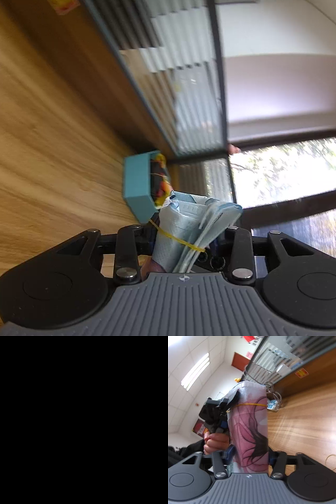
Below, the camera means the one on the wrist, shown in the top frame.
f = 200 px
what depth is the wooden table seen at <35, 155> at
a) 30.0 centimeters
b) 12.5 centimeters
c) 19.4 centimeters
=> a
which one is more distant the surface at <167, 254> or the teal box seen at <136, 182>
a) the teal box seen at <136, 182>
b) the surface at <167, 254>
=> a
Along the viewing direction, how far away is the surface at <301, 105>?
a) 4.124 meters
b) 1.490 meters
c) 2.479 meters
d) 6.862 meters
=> b
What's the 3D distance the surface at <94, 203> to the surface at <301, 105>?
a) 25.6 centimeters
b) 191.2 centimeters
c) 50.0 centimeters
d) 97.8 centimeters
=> b
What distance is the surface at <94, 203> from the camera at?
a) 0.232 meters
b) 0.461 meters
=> b
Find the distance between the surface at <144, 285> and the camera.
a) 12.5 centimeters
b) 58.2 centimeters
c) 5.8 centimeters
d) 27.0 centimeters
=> c
